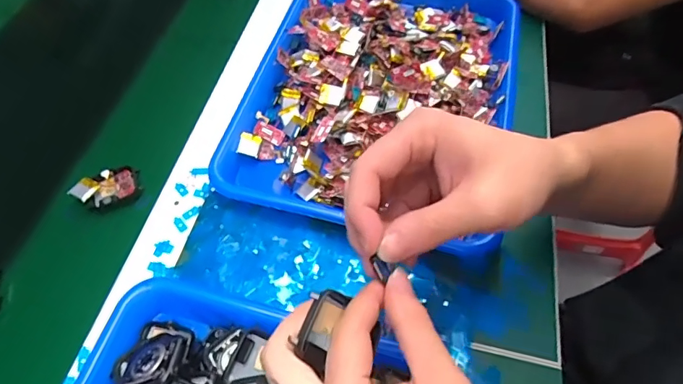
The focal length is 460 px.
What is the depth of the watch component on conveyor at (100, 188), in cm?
41.7
